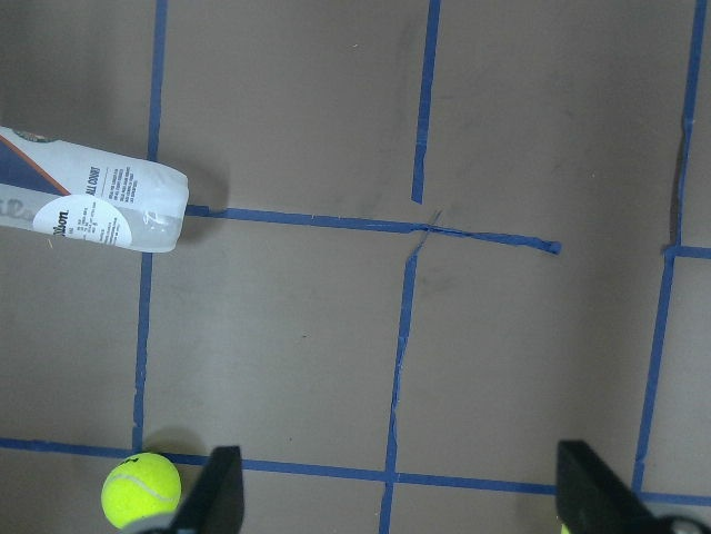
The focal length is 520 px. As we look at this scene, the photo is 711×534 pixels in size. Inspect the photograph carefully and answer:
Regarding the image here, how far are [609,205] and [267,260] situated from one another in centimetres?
31.7

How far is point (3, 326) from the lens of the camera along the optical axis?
18.94 inches

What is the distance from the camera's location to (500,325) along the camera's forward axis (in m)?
0.478

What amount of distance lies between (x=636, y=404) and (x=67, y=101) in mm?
594

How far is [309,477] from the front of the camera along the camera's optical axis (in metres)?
0.490

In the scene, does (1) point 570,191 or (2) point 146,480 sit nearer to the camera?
(2) point 146,480

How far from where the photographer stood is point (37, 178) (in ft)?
1.311

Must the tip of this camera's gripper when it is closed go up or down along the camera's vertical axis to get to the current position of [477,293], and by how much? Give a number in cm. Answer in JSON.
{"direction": "up", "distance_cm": 3.5}

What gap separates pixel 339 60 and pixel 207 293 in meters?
0.243

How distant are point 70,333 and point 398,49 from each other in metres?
0.398

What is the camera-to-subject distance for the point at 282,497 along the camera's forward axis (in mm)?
491

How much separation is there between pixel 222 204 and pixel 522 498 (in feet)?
1.296

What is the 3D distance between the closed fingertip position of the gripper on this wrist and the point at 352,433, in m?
0.341

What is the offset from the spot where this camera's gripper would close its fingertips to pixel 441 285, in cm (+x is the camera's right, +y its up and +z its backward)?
(6.6, 4.3, -31.5)

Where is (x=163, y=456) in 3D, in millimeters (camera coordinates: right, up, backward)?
(-177, -172, -472)

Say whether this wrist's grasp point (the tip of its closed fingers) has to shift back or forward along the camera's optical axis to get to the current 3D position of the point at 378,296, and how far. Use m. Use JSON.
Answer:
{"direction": "forward", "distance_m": 0.316}

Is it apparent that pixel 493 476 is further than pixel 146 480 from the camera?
Yes

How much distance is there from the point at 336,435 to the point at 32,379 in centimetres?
29.1

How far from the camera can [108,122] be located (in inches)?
18.37

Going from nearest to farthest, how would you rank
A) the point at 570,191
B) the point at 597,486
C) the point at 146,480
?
the point at 597,486 < the point at 146,480 < the point at 570,191

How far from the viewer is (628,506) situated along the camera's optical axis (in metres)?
0.110

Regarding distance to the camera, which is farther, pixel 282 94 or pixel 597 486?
pixel 282 94

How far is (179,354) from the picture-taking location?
482mm

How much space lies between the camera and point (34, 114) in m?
0.467

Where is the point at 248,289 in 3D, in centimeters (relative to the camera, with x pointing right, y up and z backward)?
(-10.0, -1.9, -47.7)

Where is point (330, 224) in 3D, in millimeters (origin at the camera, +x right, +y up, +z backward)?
(-24, 41, -472)

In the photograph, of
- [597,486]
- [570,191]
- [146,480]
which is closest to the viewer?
[597,486]
